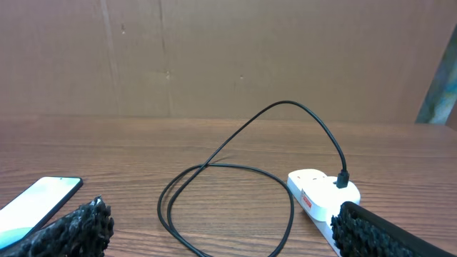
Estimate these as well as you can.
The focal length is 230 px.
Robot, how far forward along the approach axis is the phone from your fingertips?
The phone: 17.3 cm.

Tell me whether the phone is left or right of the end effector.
The phone? left.

